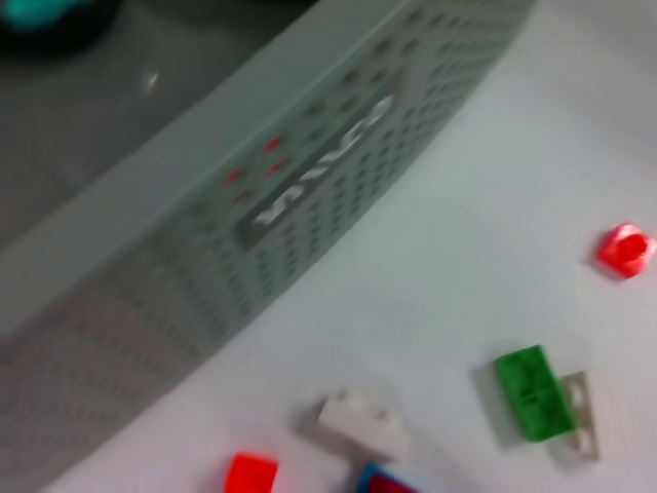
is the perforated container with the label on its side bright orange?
no, the perforated container is gray.
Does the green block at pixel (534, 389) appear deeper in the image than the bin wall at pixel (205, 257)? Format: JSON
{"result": true}
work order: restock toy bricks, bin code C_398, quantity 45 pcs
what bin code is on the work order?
C_398
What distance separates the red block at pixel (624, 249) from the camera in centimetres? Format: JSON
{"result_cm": 24.7}
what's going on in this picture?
a gray perforated bin sits on a white surface with a few small toy bricks in different colors scattered next to it.
